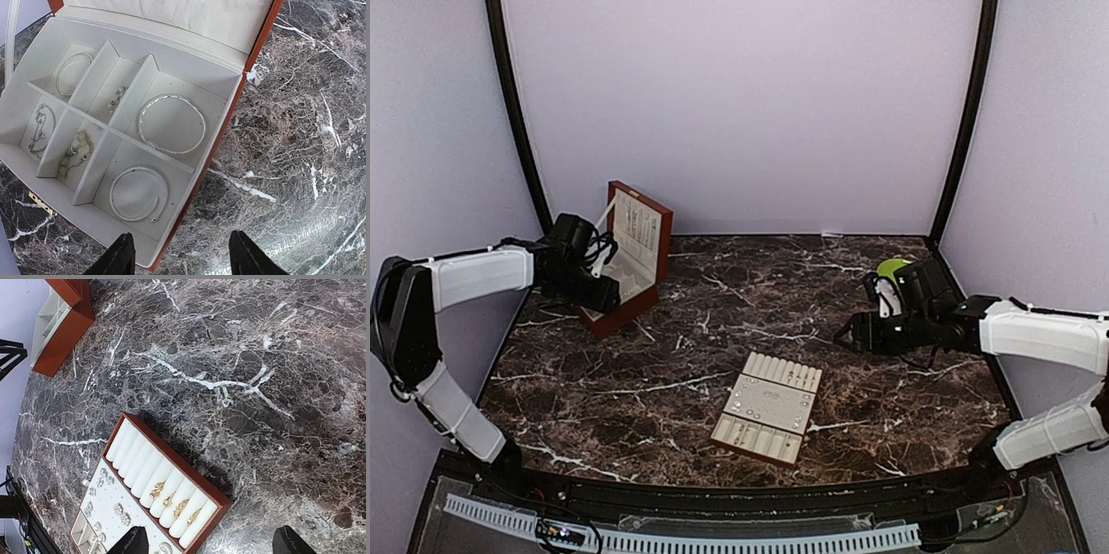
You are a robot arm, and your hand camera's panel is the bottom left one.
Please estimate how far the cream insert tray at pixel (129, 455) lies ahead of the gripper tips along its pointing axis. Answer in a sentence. To be level with the cream insert tray at pixel (129, 455), the gripper must still advance 13.5 cm.
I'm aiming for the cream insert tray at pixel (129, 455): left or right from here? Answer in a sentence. To bring the tool in line with the cream insert tray at pixel (129, 455), nudge it left.
